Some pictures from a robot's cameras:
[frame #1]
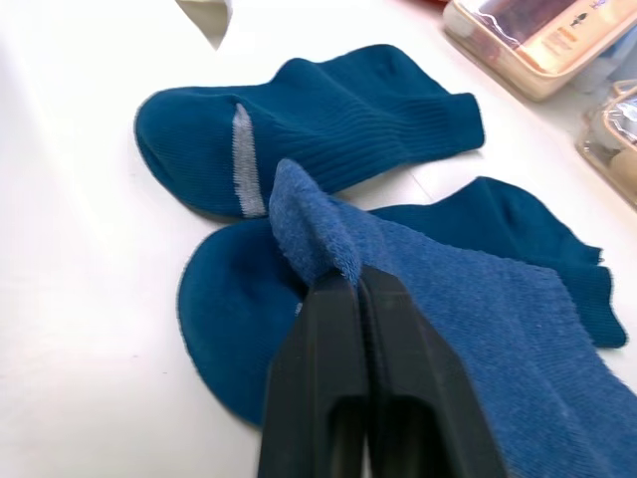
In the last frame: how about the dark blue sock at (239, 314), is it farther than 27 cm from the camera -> no
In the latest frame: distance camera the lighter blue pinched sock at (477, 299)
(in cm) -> About 15.1 cm.
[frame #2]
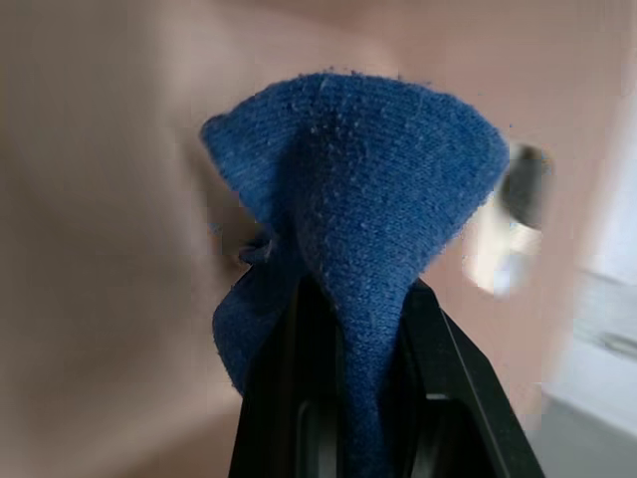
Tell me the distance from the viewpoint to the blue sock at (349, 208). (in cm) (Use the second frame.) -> I'd say 6.4 cm.
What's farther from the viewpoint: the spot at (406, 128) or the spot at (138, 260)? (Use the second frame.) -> The spot at (138, 260) is the more distant one.
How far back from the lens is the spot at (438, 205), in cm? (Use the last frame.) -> It's 6.6 cm away.
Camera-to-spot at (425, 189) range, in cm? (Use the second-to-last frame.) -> Somewhere near 19.5 cm.
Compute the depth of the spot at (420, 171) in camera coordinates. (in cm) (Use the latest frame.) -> The camera is 6.4 cm from the spot at (420, 171).
